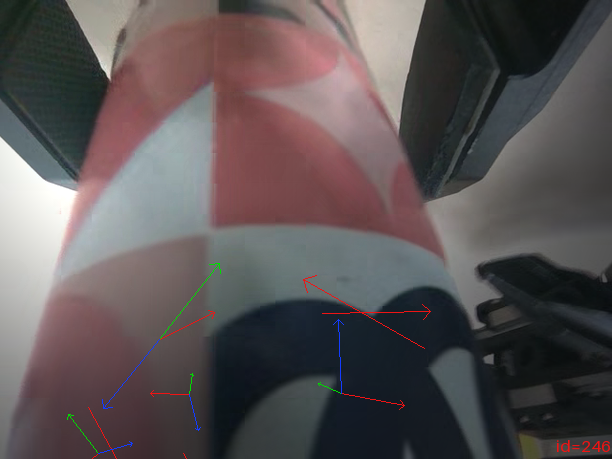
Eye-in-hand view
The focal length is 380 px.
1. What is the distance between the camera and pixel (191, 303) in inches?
1.8 inches
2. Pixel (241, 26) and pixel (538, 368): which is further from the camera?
pixel (538, 368)
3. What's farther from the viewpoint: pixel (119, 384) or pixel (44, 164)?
pixel (44, 164)
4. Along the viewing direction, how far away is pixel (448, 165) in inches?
2.7 inches
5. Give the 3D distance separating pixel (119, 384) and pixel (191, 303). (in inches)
0.5 inches
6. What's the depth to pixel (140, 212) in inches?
2.1 inches
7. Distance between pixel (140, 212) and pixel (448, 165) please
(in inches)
2.1 inches
